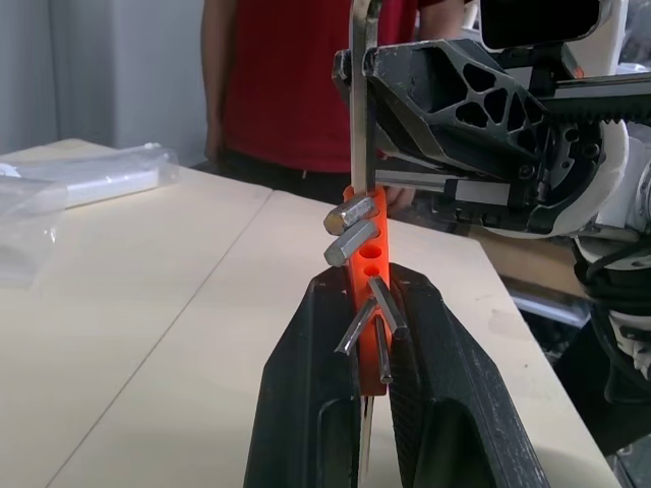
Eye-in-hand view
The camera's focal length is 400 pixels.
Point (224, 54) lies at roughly 826 millimeters from the camera.
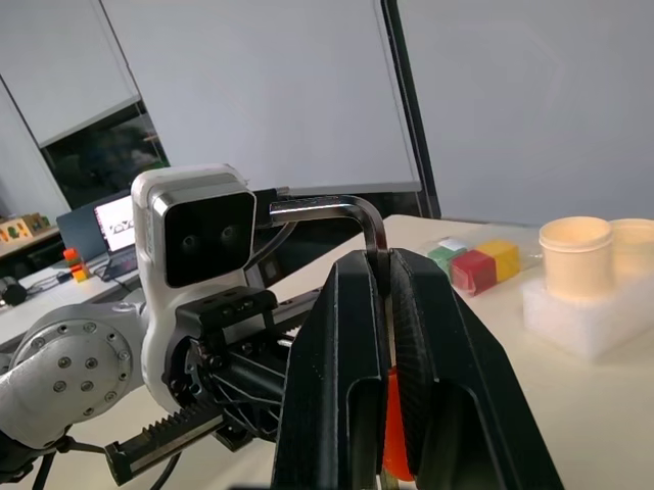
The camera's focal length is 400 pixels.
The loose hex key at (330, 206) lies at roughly 107 millimeters from the camera.
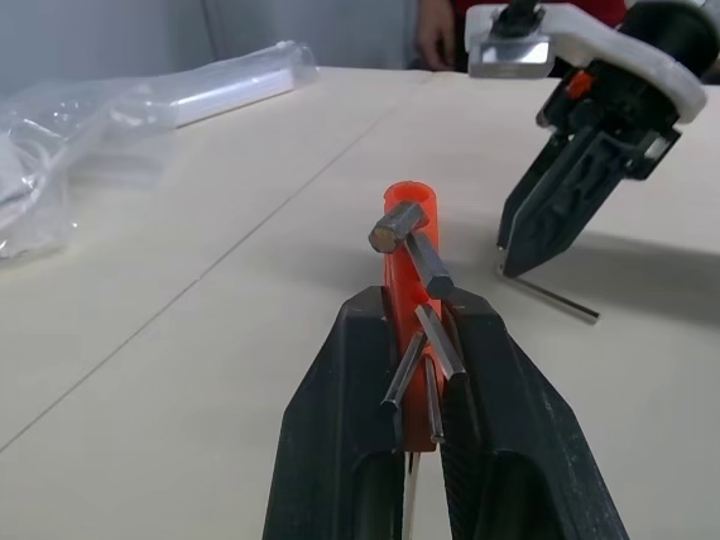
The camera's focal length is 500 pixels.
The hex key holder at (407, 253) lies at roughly 87 millimeters from the camera.
